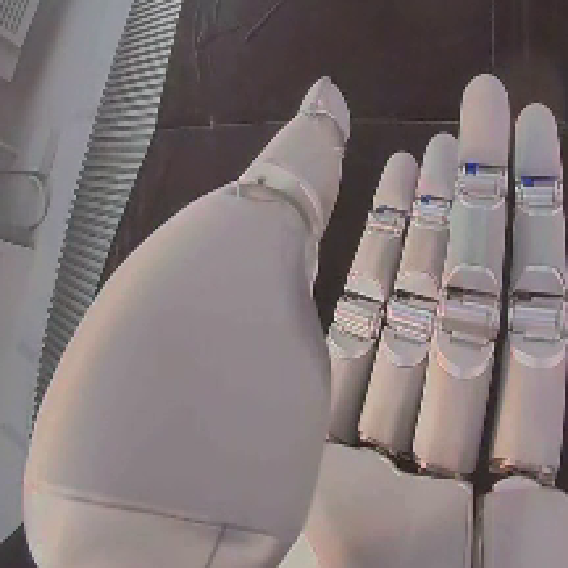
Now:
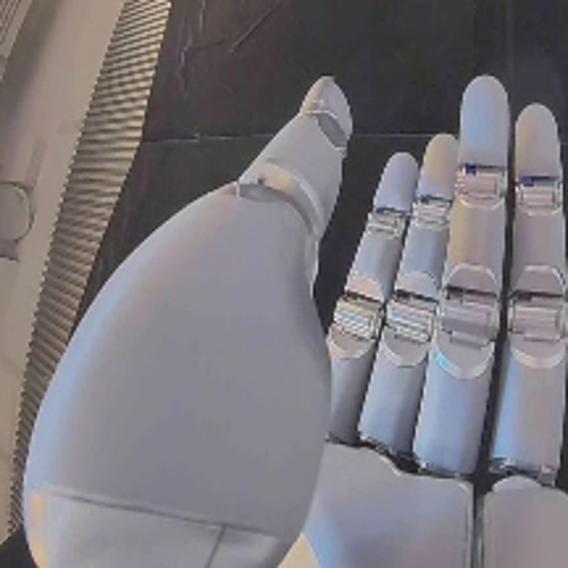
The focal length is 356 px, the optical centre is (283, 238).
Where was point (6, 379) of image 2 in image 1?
[21, 365]
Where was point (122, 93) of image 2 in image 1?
[136, 80]
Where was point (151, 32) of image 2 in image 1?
[165, 20]
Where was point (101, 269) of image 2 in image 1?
[116, 256]
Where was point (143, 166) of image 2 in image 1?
[158, 153]
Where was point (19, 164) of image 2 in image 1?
[34, 152]
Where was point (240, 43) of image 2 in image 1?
[255, 30]
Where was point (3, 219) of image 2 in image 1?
[19, 207]
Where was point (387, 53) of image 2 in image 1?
[403, 41]
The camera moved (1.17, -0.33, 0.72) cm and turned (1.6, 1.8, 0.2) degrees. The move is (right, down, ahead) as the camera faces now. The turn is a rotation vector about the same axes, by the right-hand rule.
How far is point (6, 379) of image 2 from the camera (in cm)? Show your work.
In image 1: (21, 365)
Lens distortion: too large to triangulate
Depth by eye ≈ 130.4 cm
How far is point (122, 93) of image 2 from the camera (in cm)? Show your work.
In image 1: (136, 80)
Lens distortion: too large to triangulate
Depth by eye ≈ 131.9 cm
